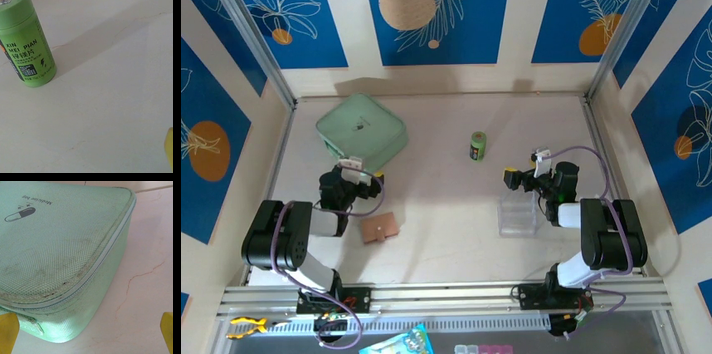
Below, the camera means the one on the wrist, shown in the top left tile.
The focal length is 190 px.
Operator: Tell me the horizontal and vertical moves to align the end effector with the green bottle @ (21, 39).
Robot: left: 0.047 m, up: 0.012 m
Operator: Checking: how far is the green bottle @ (21, 39) from my camera right now?
Robot: 0.191 m
